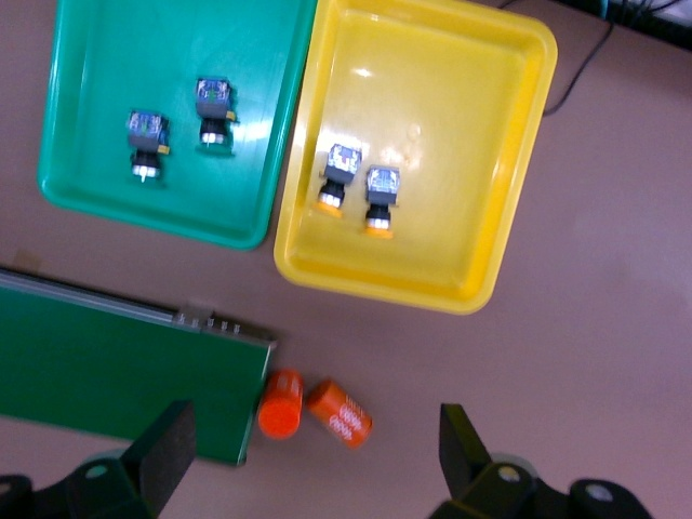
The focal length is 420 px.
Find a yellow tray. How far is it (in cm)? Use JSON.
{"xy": [436, 85], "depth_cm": 47.8}
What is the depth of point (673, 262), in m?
0.537
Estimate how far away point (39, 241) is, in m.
0.486
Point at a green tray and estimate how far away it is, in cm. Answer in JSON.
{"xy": [125, 54], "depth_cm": 45.3}
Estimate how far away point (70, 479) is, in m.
0.103
